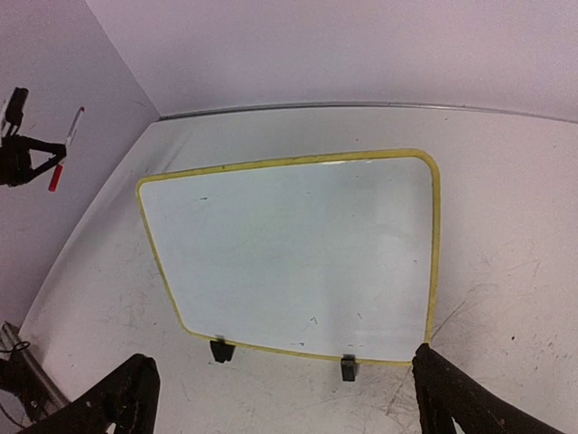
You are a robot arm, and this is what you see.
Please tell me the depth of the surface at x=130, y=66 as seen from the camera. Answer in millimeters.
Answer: About 757 mm.
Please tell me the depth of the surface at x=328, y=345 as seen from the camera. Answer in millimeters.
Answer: About 298 mm.
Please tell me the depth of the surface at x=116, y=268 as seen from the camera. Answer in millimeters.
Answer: About 532 mm.
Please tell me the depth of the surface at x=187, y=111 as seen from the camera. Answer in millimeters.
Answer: About 851 mm.
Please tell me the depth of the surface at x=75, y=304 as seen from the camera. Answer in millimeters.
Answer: About 517 mm.
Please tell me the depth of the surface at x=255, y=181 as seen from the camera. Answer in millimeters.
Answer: About 262 mm.
